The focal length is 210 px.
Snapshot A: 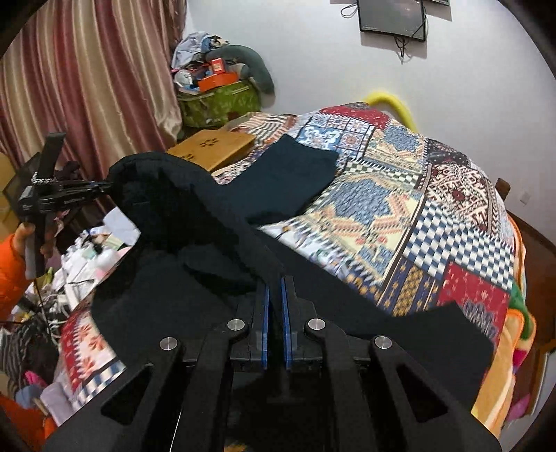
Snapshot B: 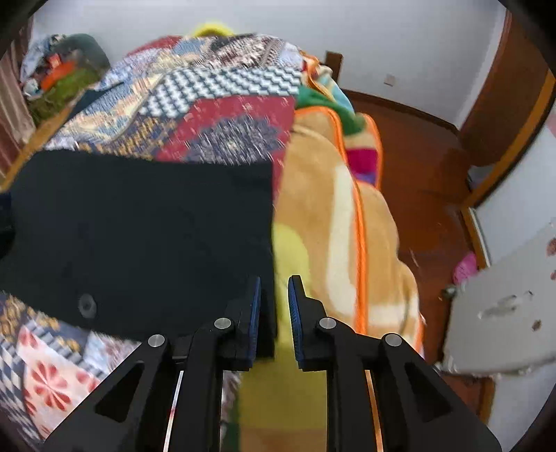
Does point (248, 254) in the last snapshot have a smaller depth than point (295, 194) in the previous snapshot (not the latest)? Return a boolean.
true

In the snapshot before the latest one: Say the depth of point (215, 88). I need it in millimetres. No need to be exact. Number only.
1219

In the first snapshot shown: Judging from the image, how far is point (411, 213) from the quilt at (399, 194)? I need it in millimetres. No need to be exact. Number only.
46

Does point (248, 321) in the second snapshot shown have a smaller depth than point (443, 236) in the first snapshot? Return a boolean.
true

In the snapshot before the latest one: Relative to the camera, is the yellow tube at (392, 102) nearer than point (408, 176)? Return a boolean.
false

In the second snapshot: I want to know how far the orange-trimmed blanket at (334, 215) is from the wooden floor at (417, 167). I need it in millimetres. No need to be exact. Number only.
1220

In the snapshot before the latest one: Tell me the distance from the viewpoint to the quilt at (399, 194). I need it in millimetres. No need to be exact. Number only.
345

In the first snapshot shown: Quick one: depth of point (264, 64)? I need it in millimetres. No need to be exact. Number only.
1322

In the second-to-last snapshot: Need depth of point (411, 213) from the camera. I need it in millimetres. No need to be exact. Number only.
319

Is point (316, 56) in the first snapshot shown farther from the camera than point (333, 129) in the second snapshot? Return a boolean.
true

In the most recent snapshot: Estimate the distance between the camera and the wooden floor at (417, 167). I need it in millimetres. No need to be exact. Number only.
1044

